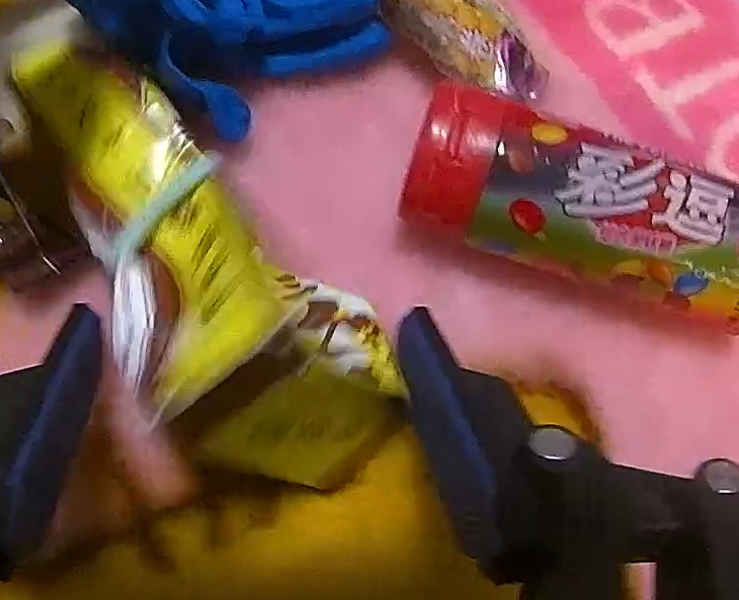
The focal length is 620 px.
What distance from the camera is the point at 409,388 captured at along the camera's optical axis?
115mm

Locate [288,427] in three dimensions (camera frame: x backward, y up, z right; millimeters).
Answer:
(-110, -23, -14)

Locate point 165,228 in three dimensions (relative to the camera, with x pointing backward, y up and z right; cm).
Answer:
(-11.0, 1.3, -3.7)

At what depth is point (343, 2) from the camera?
0.15 meters

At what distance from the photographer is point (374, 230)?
0.14 metres

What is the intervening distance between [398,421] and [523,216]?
0.157 feet

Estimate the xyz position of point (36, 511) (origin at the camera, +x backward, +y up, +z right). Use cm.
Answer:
(-7.6, -3.2, -4.4)

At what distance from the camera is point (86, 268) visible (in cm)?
13.2

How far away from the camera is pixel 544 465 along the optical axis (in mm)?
83

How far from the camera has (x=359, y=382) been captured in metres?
0.11

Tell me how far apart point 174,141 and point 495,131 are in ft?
0.21

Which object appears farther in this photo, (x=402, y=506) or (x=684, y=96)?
(x=684, y=96)

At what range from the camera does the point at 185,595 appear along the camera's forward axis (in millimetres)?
108

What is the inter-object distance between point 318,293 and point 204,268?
0.02 metres

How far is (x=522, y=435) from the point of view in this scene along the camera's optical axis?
90mm

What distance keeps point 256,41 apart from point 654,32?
0.13 meters

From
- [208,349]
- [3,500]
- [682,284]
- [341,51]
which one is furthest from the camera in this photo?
[341,51]

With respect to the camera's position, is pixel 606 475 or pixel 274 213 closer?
pixel 606 475

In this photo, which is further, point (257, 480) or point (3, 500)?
point (257, 480)

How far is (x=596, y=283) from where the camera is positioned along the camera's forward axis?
0.430 ft

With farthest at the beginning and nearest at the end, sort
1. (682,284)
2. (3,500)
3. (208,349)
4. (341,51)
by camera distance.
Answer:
(341,51), (682,284), (208,349), (3,500)

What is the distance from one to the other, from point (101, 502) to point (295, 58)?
11.8 cm
